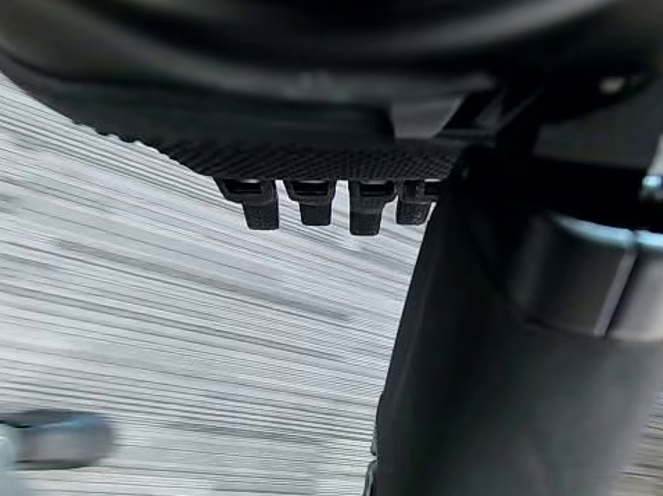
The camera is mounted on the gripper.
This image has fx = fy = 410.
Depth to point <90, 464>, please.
Estimated at 19.8 inches.
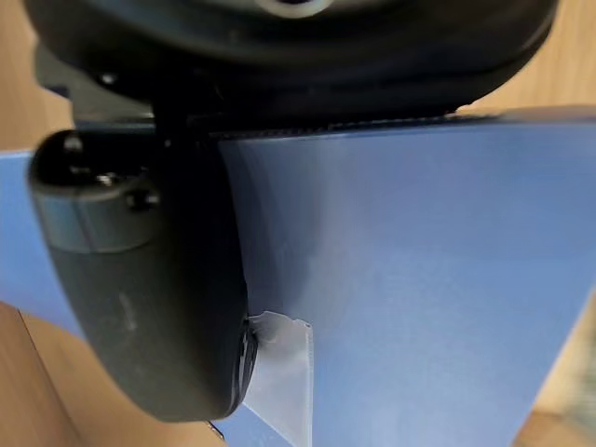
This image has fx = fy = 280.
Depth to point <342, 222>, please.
Estimated at 2.7 inches.
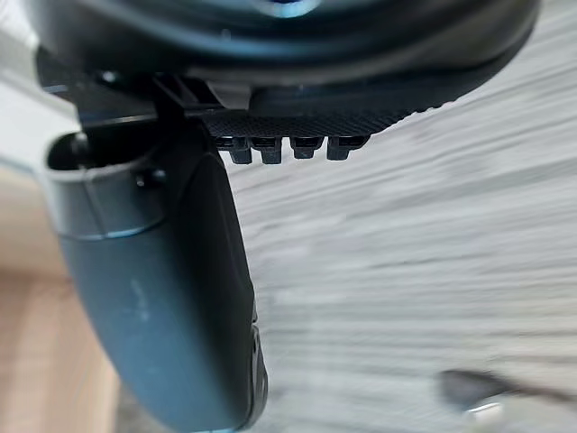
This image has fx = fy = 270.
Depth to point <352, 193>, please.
Estimated at 26.4 inches.
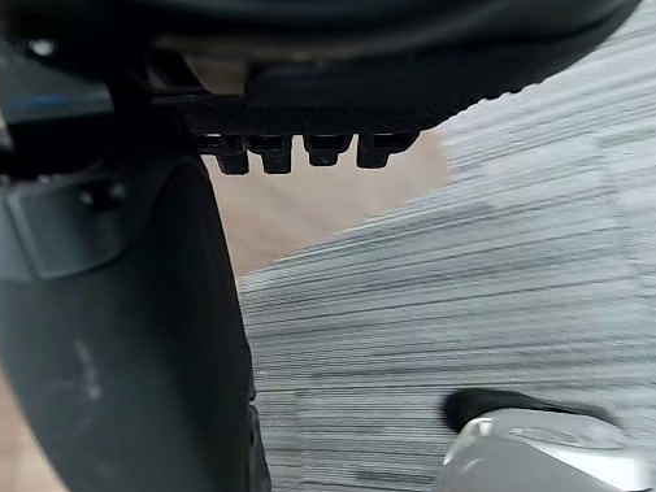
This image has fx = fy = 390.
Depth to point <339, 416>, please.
Estimated at 24.2 inches.
